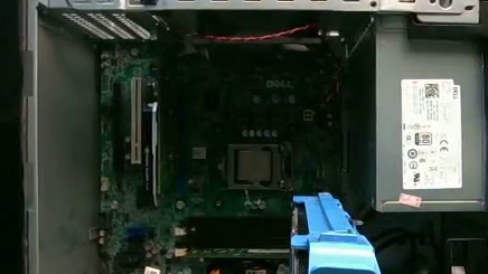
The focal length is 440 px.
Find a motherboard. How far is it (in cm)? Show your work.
Position in the image: (217, 132)
Edges: (101, 154), (342, 152)
Size in pixels = sqrt((342 - 101)^2 + (154 - 152)^2) = 241 px
True size ≈ 24.2 cm
Depth = focal length * true size / size in pixels = 440 * 24.2 / 241 = 44.2 cm
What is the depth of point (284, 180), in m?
0.446
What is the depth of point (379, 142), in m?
0.311
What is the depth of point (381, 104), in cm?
31.1
